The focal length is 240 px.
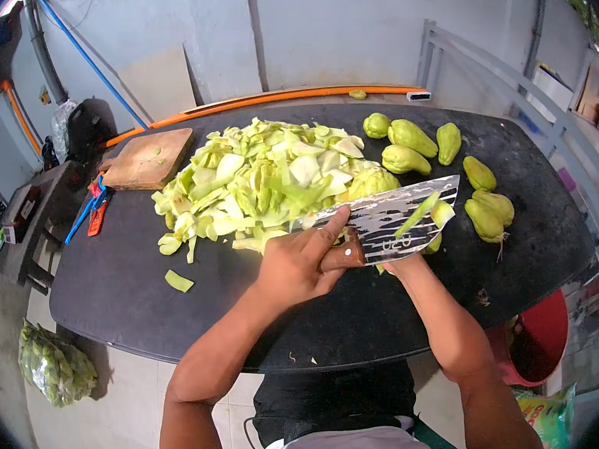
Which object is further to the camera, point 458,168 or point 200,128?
point 200,128

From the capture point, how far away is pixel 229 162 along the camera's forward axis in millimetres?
517

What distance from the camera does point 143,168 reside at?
56.2 centimetres

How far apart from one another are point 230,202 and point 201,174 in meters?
0.126

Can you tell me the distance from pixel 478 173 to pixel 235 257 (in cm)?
58.8

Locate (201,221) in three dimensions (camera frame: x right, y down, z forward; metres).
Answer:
(-0.198, -0.005, 0.451)

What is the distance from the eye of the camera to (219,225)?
17.74 inches

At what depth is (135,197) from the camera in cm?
54.1

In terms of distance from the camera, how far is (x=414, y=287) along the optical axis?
30.6 centimetres

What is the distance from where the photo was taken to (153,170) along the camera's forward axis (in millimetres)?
551

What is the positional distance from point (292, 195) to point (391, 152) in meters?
0.242

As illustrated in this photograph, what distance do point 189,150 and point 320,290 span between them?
1.935ft

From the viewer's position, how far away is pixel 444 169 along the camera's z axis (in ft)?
1.742

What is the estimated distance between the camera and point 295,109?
2.415 ft

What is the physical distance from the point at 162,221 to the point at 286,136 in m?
0.342

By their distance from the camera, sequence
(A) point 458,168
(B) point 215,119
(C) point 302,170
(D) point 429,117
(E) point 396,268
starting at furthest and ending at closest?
(B) point 215,119, (D) point 429,117, (A) point 458,168, (C) point 302,170, (E) point 396,268

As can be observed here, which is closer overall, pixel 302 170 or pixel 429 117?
pixel 302 170

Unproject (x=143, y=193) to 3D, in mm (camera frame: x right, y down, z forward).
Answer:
(-433, -80, 549)

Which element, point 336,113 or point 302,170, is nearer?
point 302,170

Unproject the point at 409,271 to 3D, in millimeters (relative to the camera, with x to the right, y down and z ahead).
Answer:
(156, 69, 306)

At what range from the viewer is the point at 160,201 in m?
0.474

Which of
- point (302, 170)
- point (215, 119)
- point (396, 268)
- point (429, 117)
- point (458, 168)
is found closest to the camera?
point (396, 268)

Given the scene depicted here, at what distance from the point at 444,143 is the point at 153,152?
33.16 inches
